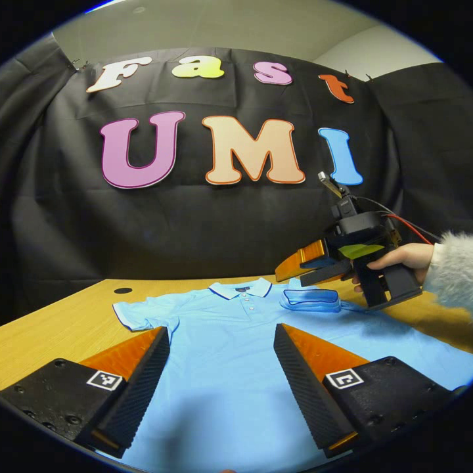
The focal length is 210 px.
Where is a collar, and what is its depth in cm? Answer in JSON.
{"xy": [259, 286], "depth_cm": 48.6}
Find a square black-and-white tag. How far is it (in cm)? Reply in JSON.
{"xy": [104, 380], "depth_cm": 5.9}
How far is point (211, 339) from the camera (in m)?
0.26
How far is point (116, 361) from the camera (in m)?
0.09
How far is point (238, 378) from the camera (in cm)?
17.3
